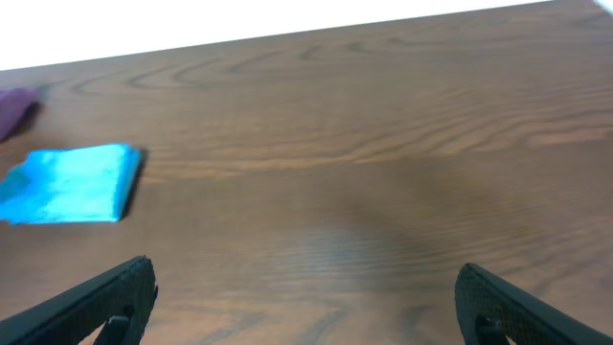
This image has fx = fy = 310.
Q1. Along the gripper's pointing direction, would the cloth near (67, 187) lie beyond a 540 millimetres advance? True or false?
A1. False

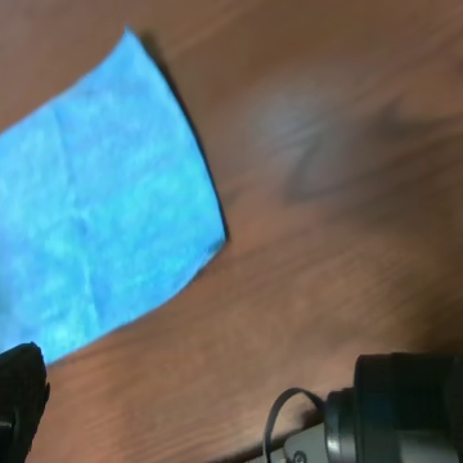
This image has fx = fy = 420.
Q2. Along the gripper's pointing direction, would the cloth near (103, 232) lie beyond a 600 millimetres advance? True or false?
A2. False

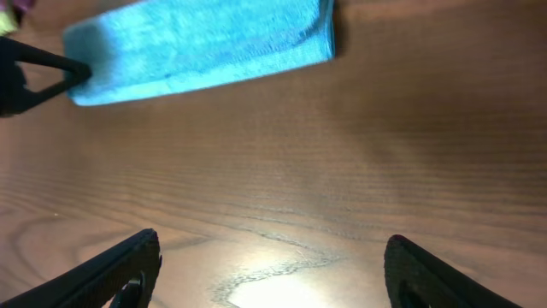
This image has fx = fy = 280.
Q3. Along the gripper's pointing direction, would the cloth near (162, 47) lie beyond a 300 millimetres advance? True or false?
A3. False

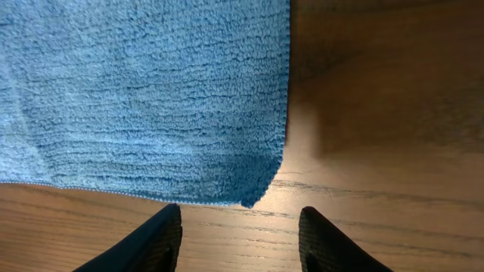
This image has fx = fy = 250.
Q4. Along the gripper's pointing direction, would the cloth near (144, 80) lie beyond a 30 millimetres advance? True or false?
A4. True

